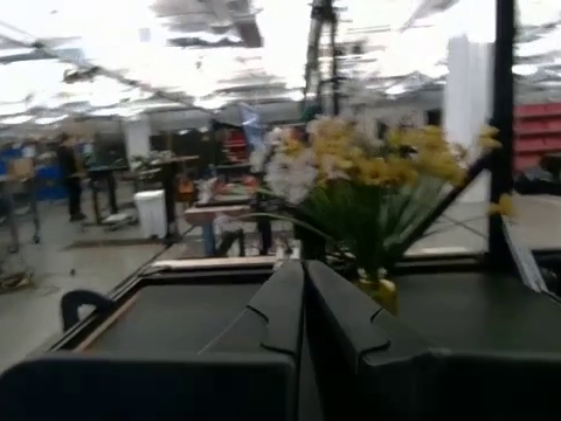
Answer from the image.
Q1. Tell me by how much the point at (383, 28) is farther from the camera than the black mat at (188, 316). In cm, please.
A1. Close to 382cm.

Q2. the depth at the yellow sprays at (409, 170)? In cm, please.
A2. Maybe 45cm.

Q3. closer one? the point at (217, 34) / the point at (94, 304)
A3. The point at (94, 304) is closer.

